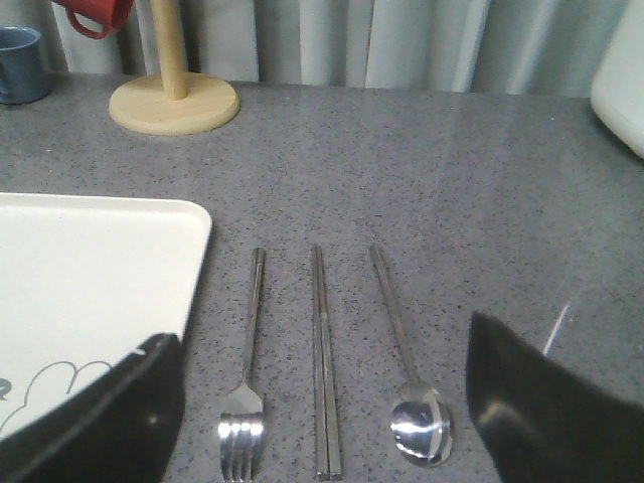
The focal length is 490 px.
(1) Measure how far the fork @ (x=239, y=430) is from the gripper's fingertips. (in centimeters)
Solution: Distance is 18.9 cm.
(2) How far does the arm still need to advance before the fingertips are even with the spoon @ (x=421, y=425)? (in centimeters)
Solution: It's 14.0 cm.
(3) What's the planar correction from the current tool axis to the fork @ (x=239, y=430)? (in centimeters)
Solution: It's 4.8 cm left and 13.4 cm down.
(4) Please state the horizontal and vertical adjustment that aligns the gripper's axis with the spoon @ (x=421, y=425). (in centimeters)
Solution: Approximately 5.7 cm right and 14.2 cm down.
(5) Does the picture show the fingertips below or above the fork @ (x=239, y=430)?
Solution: In the picture, the fingertips are above the fork @ (x=239, y=430).
